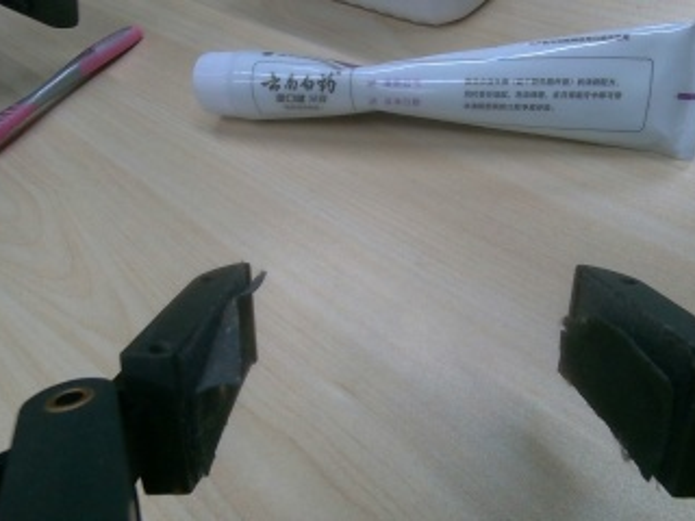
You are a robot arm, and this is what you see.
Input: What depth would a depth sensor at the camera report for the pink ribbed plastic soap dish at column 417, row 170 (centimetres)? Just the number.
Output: Not in this picture.
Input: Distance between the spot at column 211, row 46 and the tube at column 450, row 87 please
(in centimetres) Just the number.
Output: 15.8
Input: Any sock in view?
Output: No.
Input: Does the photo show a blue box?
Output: No.
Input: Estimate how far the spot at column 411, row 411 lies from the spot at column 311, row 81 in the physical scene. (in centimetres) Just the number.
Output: 13.0
